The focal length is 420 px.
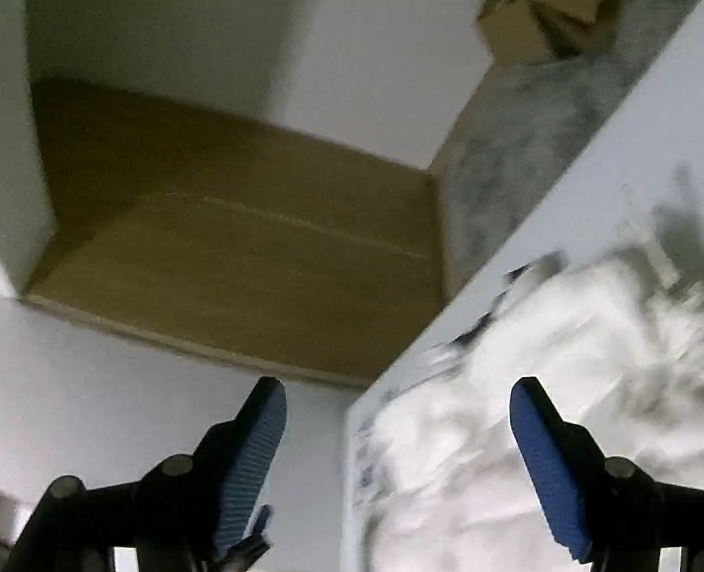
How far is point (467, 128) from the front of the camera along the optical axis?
162.9 cm

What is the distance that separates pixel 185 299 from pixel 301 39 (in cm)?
110.2

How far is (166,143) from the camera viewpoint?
1.48 meters

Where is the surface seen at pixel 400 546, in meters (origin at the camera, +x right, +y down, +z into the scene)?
(0.050, 0.312, 0.428)

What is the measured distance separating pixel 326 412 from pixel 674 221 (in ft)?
3.24

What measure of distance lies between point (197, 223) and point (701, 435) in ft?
4.53

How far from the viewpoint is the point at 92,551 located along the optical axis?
0.06 metres

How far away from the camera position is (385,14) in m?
1.34

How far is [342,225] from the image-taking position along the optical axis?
1517mm

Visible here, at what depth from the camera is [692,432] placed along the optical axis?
0.16 meters

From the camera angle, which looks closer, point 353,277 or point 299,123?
point 353,277

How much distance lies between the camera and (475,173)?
146.6cm

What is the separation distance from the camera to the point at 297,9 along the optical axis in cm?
135.8

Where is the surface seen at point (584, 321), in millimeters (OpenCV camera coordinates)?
(170, 27, 273)

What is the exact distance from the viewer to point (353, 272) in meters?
1.40

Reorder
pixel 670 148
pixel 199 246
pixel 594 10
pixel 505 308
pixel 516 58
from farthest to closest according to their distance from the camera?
pixel 199 246 > pixel 516 58 > pixel 594 10 > pixel 505 308 > pixel 670 148

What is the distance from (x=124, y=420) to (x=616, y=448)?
1.02 metres

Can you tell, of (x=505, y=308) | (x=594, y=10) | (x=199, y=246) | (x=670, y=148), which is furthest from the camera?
(x=199, y=246)

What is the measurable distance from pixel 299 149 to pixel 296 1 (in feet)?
2.07

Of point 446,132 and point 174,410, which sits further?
point 446,132

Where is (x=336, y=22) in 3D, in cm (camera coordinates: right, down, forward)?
(-8.8, -101.5, 139.1)

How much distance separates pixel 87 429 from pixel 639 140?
1.15 meters

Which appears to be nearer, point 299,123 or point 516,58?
point 516,58
